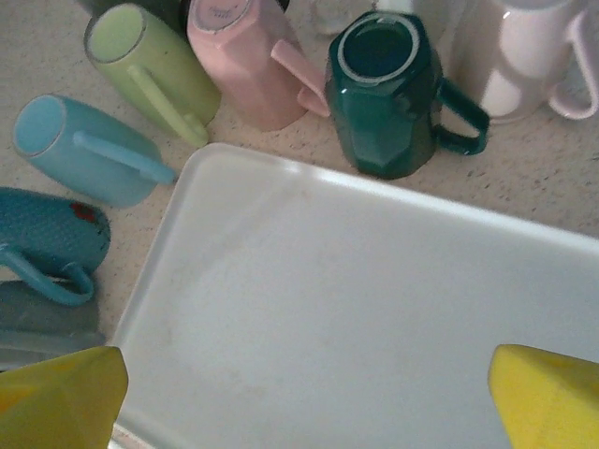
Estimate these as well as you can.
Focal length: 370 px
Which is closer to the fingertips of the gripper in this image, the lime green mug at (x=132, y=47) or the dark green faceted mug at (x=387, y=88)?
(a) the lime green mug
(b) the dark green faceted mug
(b)
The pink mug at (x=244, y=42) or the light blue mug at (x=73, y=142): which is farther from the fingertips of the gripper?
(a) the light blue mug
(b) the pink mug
(a)
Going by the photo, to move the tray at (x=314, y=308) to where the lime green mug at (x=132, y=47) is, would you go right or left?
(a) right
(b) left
(b)
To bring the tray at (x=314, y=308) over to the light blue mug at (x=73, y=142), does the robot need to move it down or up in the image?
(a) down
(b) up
(b)
